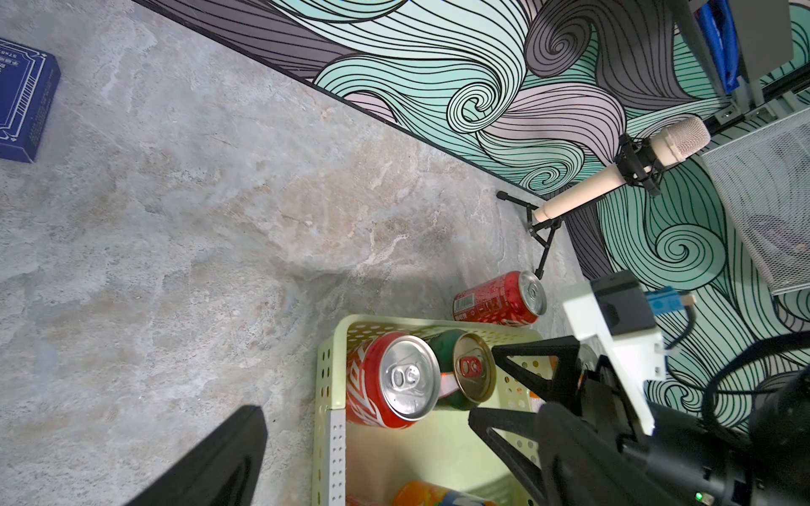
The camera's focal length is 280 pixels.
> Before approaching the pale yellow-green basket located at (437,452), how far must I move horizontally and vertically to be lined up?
In the plane normal to the approach direction, the tool must move to align with the pale yellow-green basket located at (437,452) by 0.043 m right and 0.243 m down.
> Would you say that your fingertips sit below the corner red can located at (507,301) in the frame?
Yes.
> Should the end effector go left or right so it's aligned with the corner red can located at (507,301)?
In this image, the corner red can located at (507,301) sits on the gripper's right.
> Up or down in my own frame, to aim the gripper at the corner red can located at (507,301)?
In the gripper's frame, the vertical direction toward the corner red can located at (507,301) is down.
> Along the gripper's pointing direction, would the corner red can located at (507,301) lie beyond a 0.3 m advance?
no
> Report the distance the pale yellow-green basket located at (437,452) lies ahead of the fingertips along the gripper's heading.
The gripper's remaining advance to be level with the pale yellow-green basket located at (437,452) is 0.132 m.
